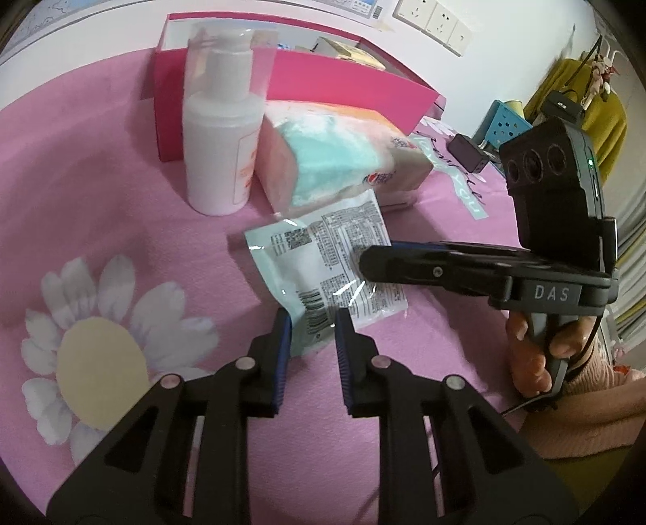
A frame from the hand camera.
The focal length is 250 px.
Of the surface at (241,261) and the surface at (401,83), which lies nearer to the camera? Format: JSON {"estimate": "surface at (241,261)"}
What is the distance between the camera and the surface at (375,140) (metres)? Format: JSON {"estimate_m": 0.147}
is there an open pink box here
Format: JSON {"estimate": true}
Is the tissue pack at (343,170) out past 0.05 m from the camera? Format: JSON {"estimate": true}
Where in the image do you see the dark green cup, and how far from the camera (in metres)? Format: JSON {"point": null, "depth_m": null}
Roughly how far is the white pump bottle at (220,150) from the surface at (167,132) in the actual scene (metres)? Format: JSON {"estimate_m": 0.076}
